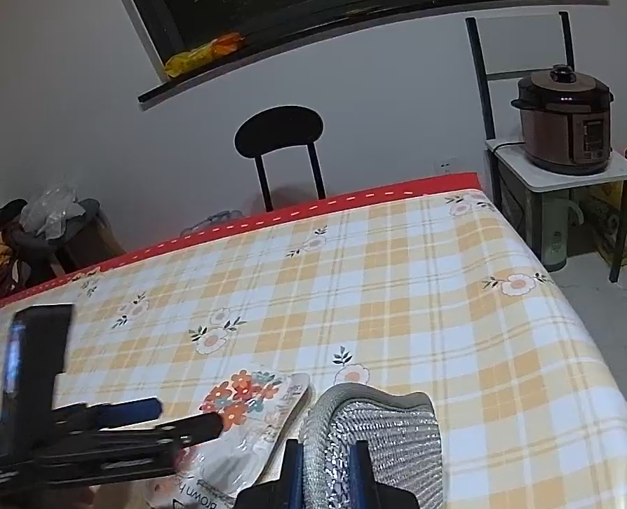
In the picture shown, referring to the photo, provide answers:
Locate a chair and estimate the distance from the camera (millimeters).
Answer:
(279,128), 1096 millimeters

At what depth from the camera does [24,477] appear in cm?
16.8

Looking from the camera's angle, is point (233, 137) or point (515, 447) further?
point (233, 137)

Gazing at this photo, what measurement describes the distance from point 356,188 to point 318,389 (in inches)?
47.81

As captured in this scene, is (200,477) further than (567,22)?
No

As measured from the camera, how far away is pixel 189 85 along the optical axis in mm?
1290

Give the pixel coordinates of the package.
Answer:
(248,415)

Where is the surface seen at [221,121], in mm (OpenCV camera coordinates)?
(-297, -446, 1363)

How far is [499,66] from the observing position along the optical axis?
4.066ft

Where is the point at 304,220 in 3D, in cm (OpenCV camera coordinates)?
(-1.2, -4.8, 60.7)

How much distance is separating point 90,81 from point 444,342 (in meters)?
1.421

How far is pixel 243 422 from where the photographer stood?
344mm

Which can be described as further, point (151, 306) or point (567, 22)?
point (567, 22)

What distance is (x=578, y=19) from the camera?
43.60 inches

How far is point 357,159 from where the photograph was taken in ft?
4.759

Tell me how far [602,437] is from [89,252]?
1.668 metres

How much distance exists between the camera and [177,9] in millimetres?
1242

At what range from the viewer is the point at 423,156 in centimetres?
144.0

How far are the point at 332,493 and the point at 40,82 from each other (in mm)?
1643

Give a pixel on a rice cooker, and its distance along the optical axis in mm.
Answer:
[564, 113], 947 mm
